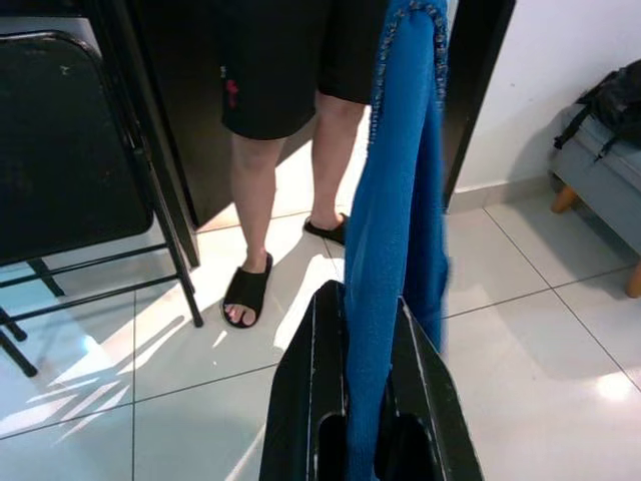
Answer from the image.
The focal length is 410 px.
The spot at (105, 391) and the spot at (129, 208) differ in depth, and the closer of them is the spot at (129, 208).
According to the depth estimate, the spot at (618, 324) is 100.2cm from the camera.
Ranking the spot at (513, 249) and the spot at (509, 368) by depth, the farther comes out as the spot at (513, 249).
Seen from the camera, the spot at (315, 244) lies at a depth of 120.4cm.
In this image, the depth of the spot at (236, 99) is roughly 70.6cm.
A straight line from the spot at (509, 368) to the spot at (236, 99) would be 82.6cm long.
